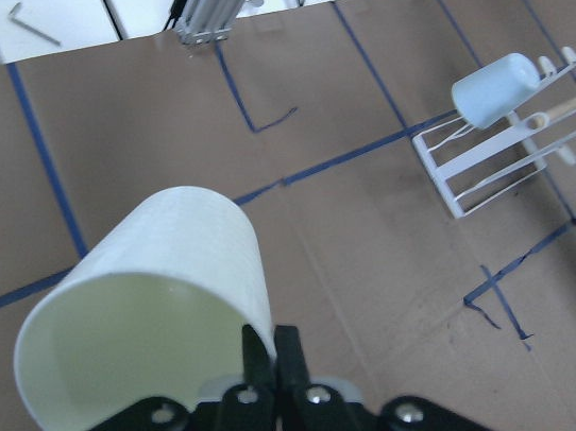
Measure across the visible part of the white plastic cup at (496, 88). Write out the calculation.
Physical span ≈ 6.6 cm
Endpoints: (484, 67), (509, 111)
Apparent span = √((509 − 484)² + (111 − 67)²) = 51 px
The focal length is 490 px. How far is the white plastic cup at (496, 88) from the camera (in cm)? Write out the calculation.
Distance = focal length × physical span ÷ apparent span = 490 × 6.6 ÷ 51 = 63.4 cm
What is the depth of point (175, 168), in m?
0.586
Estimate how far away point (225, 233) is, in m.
0.167
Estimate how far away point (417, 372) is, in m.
0.595
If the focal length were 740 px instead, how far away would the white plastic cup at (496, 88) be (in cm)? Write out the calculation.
Distance = focal length × physical span ÷ apparent span = 740 × 6.6 ÷ 51 = 95.8 cm
